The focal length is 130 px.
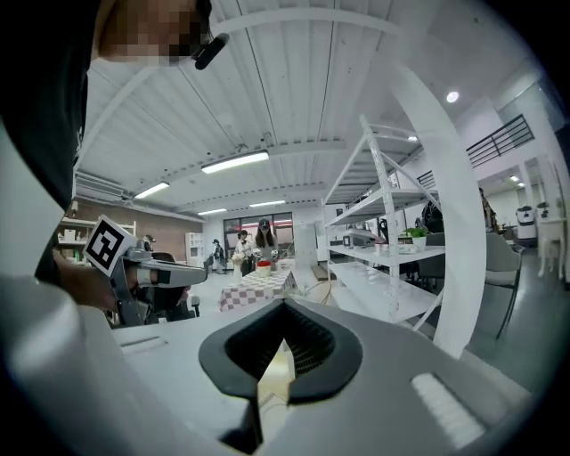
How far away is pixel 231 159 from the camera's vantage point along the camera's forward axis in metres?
1.875

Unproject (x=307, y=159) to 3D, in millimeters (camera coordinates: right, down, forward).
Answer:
(502, -1558, 2686)

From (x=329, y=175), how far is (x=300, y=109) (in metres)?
2.249

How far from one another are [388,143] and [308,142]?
64.89 inches

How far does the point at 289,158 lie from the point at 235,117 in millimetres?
1399

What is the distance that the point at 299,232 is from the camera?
528.1 cm

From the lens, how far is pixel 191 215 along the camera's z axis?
4.443m

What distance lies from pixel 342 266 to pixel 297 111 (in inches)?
101.43

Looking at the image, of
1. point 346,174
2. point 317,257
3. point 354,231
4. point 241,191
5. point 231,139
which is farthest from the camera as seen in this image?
point 317,257

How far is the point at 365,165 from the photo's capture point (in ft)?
3.645

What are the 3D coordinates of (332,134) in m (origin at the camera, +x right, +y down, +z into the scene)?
(0.817, -1.647, 1.923)

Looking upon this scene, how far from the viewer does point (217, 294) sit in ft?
9.761

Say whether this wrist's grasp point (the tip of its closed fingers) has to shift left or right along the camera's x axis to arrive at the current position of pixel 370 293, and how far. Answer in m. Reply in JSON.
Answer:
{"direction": "right", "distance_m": 0.839}

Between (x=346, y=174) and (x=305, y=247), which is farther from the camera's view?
(x=305, y=247)

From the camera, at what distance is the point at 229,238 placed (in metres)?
4.568

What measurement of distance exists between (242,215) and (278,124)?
338.7 centimetres

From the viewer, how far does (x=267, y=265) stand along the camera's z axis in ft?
5.528

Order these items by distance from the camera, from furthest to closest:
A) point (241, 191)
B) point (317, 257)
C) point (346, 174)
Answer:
point (317, 257) → point (241, 191) → point (346, 174)

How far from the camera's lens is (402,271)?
149.7cm

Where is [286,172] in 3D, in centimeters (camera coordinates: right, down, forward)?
(4.4, -147.1, 316.2)

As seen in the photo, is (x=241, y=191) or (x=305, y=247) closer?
(x=241, y=191)

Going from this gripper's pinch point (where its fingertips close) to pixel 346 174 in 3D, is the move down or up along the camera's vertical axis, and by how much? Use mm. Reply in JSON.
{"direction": "up", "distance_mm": 664}

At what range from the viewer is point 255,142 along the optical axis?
200.4cm

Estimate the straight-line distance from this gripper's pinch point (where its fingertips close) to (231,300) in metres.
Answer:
1.404

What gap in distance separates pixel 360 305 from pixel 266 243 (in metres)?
1.646

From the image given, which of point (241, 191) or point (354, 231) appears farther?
point (241, 191)

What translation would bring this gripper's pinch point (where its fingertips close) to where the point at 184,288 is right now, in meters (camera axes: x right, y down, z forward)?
(-0.173, 0.049, 0.093)
